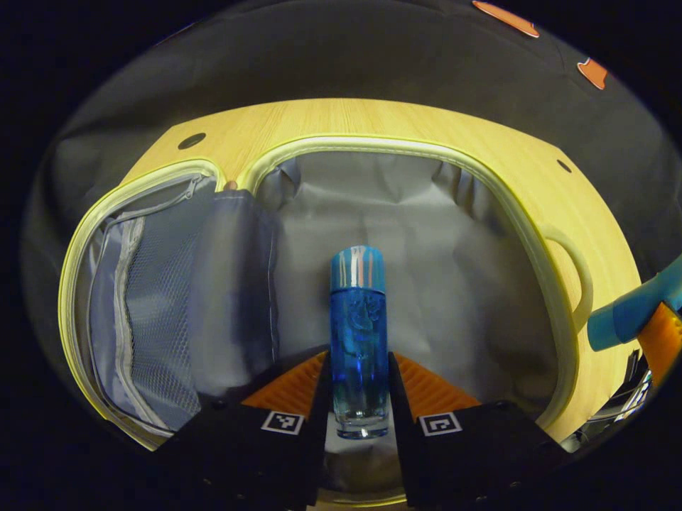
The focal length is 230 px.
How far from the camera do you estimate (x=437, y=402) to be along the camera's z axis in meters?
0.07

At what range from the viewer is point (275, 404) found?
0.07m

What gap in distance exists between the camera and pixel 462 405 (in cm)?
6.4

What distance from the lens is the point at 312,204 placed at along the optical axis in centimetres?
24.6

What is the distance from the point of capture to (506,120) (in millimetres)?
358

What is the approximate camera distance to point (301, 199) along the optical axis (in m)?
0.24

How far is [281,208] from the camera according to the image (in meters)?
0.24

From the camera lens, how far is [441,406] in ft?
0.22
